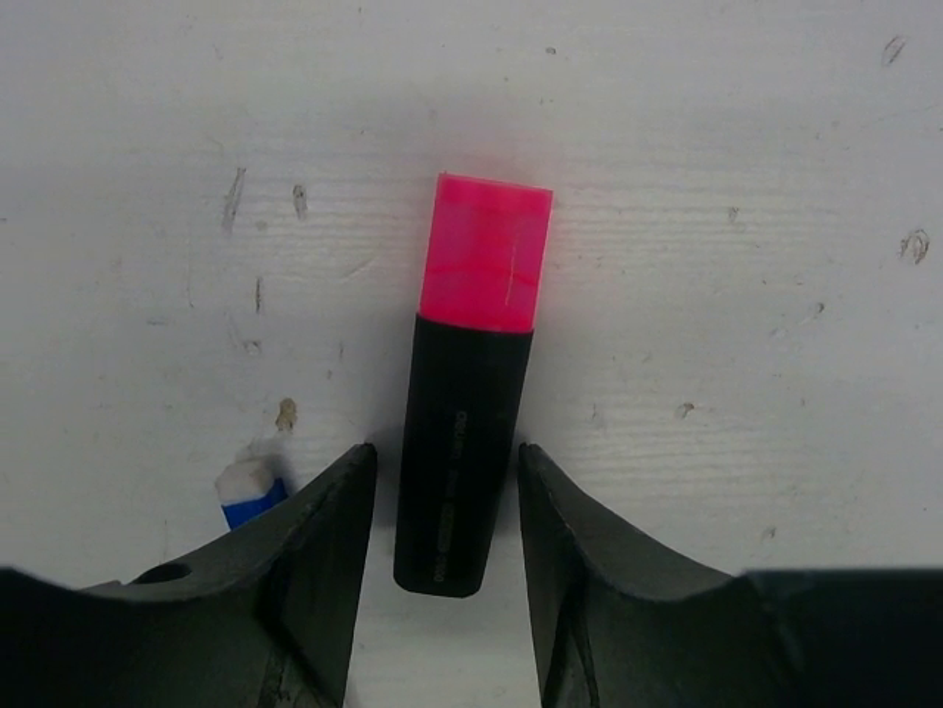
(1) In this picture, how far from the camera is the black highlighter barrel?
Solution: 0.13 metres
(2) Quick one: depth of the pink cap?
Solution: 0.12 metres
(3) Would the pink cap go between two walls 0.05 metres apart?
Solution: Yes
